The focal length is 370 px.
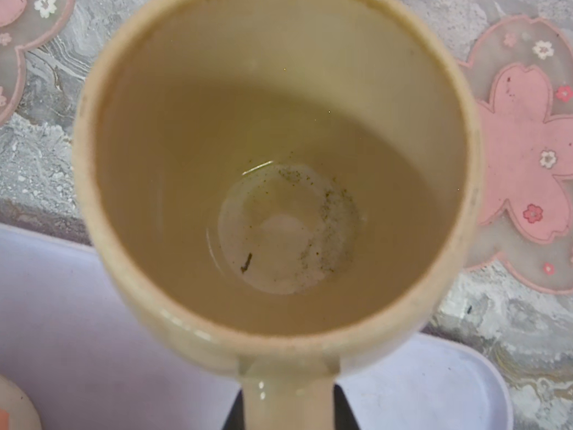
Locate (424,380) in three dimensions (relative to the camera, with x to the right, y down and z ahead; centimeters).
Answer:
(7.8, 8.6, 21.2)

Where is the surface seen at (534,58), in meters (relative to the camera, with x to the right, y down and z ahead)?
(0.151, -0.089, 0.220)

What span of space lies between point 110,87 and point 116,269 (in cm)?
3.2

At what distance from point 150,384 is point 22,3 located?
0.232 meters

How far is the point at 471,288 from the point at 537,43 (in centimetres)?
14.4

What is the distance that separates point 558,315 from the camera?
0.215 metres

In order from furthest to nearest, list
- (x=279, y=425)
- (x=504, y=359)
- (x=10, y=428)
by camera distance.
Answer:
(x=504, y=359) → (x=10, y=428) → (x=279, y=425)

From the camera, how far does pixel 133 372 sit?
21.6 cm

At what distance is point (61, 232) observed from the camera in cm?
22.3

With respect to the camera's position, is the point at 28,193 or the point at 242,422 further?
the point at 28,193

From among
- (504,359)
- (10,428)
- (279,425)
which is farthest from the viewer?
(504,359)

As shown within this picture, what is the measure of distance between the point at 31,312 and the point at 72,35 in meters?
0.159

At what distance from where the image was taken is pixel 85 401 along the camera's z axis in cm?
21.6

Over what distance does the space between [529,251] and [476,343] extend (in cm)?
5.9

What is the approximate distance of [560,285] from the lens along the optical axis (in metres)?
0.215

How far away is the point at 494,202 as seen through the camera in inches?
8.53

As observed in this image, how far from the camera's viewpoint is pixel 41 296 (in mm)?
218

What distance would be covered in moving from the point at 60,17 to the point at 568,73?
0.314 m

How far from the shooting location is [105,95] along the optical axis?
0.224 feet

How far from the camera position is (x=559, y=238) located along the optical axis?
0.707ft

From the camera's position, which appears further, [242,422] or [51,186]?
[51,186]

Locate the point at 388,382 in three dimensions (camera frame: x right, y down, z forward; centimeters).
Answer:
(5.8, 8.7, 21.2)

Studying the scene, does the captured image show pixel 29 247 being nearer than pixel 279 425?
No
